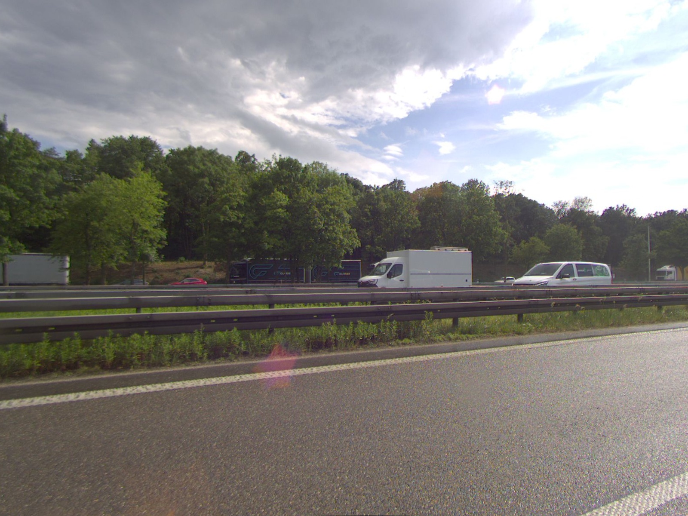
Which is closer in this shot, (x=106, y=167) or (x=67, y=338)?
(x=67, y=338)

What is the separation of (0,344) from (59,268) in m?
37.0

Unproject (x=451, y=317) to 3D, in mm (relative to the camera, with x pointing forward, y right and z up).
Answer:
(8998, 2323, -1247)

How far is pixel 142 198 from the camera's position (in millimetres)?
31638

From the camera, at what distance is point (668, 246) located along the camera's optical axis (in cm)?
6447

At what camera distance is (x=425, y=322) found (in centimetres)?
815

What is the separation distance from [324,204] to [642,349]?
32.1m

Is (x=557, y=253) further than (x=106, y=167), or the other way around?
(x=106, y=167)

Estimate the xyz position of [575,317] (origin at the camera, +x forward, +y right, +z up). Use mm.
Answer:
(9921, 5620, -1378)

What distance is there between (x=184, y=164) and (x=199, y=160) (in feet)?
8.21

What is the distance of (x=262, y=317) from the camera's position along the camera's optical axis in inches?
272

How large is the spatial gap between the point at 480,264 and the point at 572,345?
18741 mm

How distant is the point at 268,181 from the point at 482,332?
108 feet

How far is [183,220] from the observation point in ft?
233

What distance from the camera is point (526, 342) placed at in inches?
302

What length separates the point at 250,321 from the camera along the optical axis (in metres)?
6.74

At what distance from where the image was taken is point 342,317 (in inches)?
293

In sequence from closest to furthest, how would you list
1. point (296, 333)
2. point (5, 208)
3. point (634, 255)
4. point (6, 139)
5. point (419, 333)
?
1. point (296, 333)
2. point (419, 333)
3. point (6, 139)
4. point (5, 208)
5. point (634, 255)

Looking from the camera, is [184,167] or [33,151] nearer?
[33,151]

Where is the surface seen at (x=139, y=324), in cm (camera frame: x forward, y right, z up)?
(616, -286, -90)

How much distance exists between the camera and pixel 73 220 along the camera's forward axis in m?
35.7

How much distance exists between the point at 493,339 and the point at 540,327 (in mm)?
1467

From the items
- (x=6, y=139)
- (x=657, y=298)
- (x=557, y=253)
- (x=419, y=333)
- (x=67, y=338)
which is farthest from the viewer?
(x=557, y=253)
